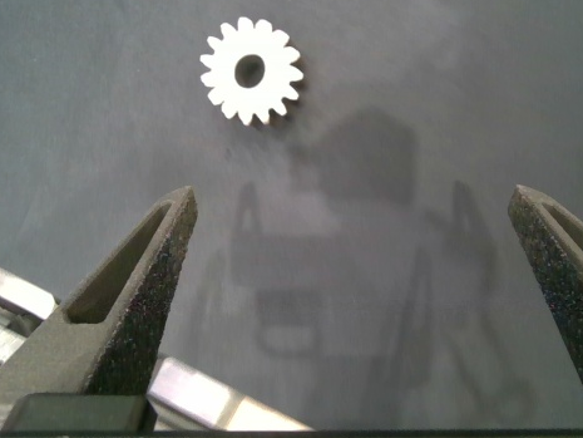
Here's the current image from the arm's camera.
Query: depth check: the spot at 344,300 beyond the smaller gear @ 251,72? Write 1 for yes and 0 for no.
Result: 1
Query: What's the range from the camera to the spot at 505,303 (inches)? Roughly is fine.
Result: 8 inches
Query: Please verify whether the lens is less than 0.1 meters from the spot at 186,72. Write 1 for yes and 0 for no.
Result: 0
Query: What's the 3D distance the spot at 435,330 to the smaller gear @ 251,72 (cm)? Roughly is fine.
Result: 15 centimeters
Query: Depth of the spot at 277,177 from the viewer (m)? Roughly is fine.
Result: 0.20 meters
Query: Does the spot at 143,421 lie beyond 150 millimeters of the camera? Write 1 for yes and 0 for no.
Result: 0
